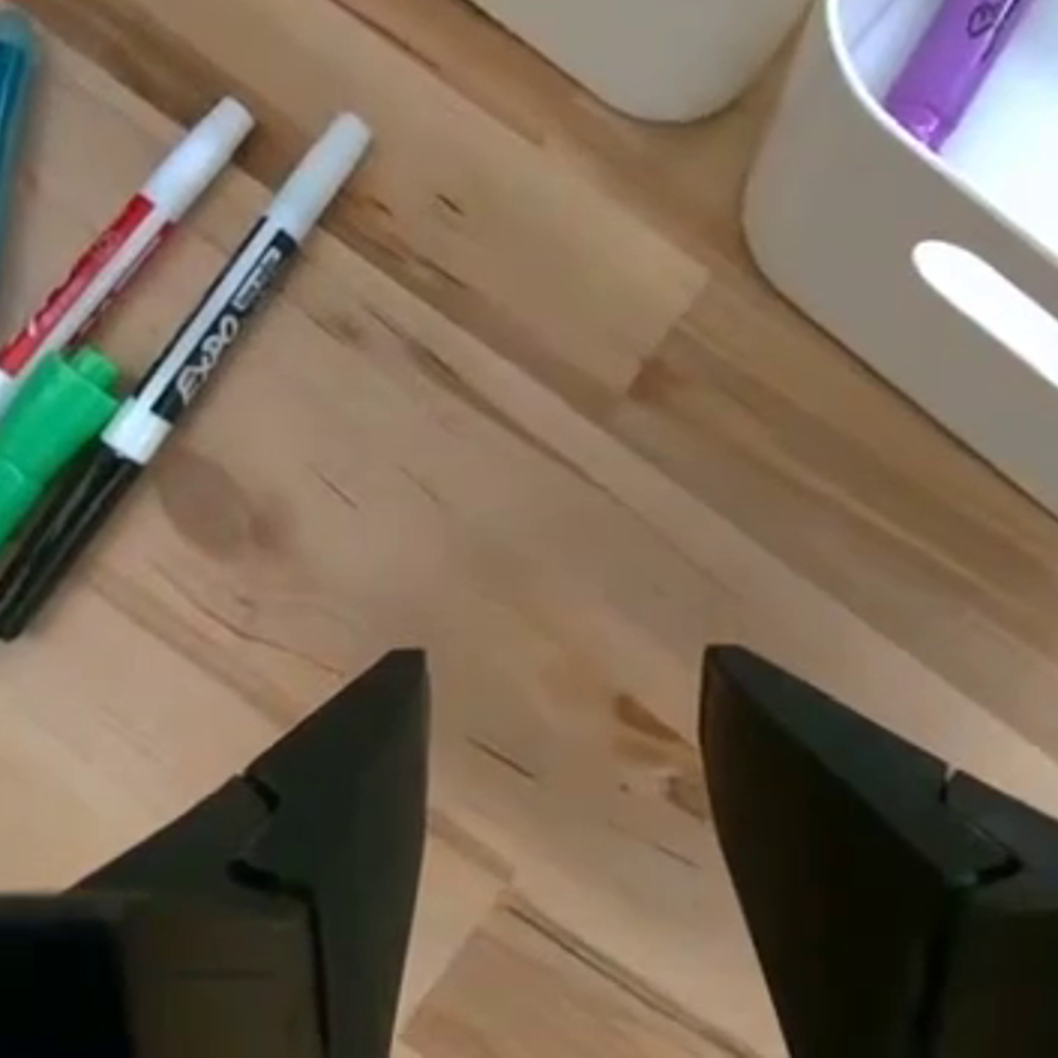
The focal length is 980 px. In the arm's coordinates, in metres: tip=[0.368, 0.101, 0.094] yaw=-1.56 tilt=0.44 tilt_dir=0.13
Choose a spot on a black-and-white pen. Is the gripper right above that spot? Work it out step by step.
Black-and-white pen: pixel (82, 505)
Where the gripper would land: (561, 640)
Offset right in the image: about -0.101 m
Offset up in the image: about 0.029 m
Image right, in the arm's axes = (cos(yaw), sin(yaw)) = (cos(-1.56), sin(-1.56)) = (0.011, -1.000)
Image up, in the arm's axes = (-sin(yaw), cos(yaw)) = (1.000, 0.011)
Move = offset right * image right + offset up * image up = -0.101 * (0.011, -1.000) + 0.029 * (1.000, 0.011) = (0.028, 0.101) m
New position = tip + move = (0.368, 0.101) + (0.028, 0.101) = (0.396, 0.202) m
Length of the move = sqrt(0.028^2 + 0.101^2) = 0.105 m
Lined up (within 0.02 m)? 0.105 >= 0.02, so no
